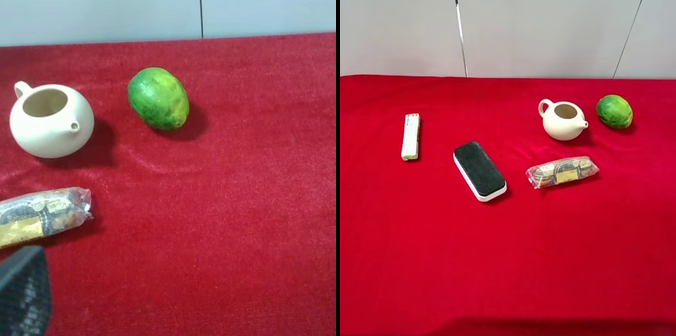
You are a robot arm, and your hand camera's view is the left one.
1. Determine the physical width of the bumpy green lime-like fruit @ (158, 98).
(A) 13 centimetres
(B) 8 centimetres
(B) 8 centimetres
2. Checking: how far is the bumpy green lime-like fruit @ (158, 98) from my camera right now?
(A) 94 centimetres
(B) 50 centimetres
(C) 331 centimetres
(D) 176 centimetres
(B) 50 centimetres
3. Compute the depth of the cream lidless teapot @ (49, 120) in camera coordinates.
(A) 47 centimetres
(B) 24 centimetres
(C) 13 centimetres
(A) 47 centimetres
